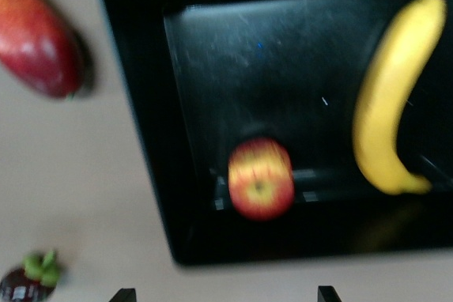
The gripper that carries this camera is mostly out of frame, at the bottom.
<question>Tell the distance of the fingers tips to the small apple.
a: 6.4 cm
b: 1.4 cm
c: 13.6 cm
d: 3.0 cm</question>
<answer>c</answer>
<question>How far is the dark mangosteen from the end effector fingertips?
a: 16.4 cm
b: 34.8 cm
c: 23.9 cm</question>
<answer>b</answer>
